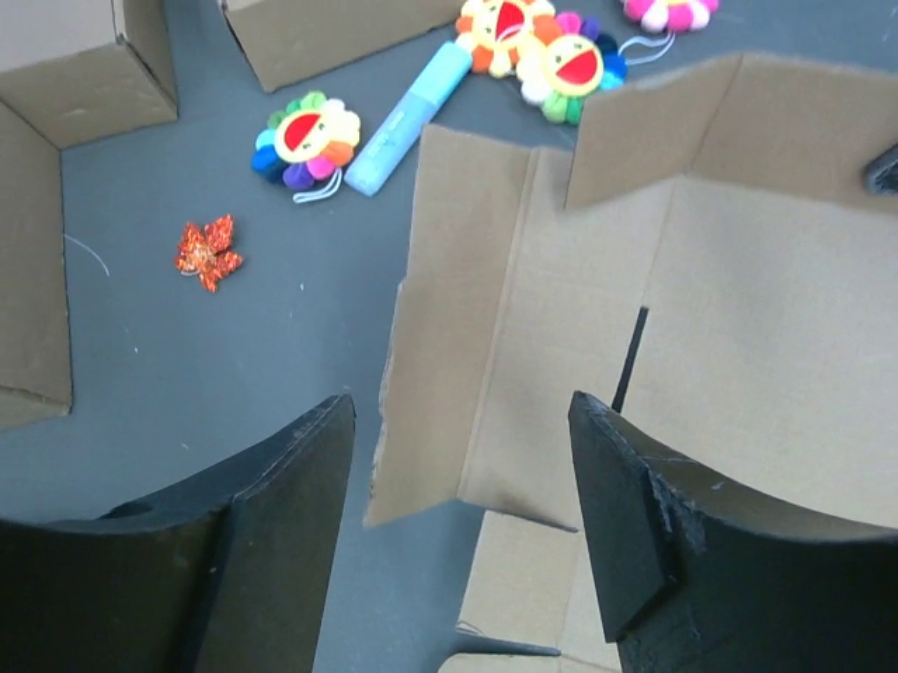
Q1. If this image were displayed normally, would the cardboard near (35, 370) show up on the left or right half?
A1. Left

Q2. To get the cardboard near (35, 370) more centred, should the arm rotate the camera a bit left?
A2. Yes

